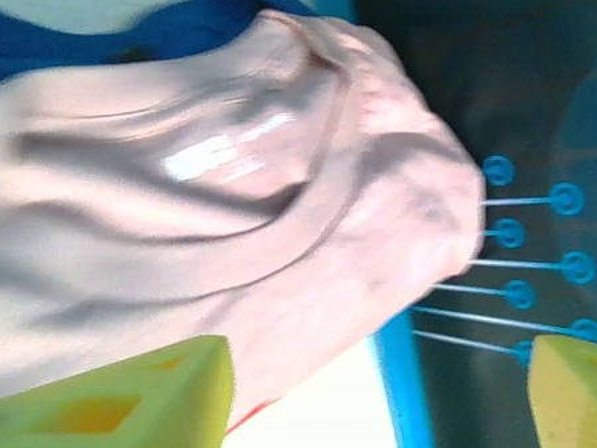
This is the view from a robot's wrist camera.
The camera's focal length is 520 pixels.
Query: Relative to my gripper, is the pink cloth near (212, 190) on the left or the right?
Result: Left.
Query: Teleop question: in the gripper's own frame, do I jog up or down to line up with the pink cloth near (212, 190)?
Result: Down.
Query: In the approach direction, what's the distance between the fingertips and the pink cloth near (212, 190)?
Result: About 11.1 cm.
